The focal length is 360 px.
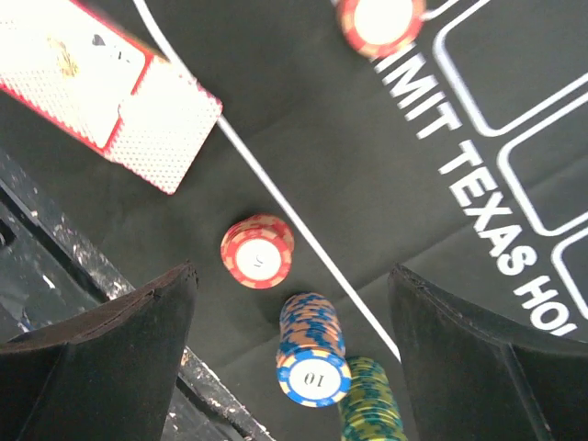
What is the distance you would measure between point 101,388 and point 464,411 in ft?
0.266

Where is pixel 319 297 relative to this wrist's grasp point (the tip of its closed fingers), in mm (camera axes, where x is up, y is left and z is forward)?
(-32, -19, 105)

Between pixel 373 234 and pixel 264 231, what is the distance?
0.250 ft

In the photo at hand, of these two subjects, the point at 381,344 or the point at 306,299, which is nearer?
the point at 306,299

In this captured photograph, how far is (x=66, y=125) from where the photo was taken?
0.210 meters

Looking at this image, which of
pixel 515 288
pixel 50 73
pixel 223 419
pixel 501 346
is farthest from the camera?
pixel 223 419

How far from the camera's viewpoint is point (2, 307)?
28.1 centimetres

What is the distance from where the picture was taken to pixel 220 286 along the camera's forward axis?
0.262 m

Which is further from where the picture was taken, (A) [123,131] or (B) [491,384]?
(A) [123,131]

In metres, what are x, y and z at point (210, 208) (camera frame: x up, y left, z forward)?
(0.011, 0.056, 0.243)

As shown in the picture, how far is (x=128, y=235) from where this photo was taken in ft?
0.832

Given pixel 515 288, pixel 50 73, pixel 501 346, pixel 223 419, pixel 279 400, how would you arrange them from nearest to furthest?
pixel 501 346
pixel 50 73
pixel 515 288
pixel 279 400
pixel 223 419

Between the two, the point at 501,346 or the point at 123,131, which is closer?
the point at 501,346

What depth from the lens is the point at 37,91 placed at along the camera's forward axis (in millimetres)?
204

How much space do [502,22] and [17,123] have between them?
30.2cm

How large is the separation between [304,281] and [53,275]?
0.193 m

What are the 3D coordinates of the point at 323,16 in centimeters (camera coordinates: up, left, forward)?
(11.8, -1.7, 20.2)

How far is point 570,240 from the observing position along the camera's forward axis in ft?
0.770

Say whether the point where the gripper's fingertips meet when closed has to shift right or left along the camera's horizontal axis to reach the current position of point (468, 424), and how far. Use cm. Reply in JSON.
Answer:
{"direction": "right", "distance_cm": 4.1}

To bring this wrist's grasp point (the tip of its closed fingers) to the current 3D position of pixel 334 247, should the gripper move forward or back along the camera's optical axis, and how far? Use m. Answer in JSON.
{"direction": "forward", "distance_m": 0.098}

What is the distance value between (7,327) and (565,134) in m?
0.423

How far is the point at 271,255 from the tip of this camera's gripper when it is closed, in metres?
0.070

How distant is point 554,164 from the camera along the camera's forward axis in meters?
0.220

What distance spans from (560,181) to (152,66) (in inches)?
10.00

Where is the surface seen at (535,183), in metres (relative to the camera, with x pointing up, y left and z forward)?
(0.026, -0.151, 0.224)

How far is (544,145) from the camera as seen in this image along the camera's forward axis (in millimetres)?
217

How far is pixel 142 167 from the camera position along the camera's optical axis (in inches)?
8.59
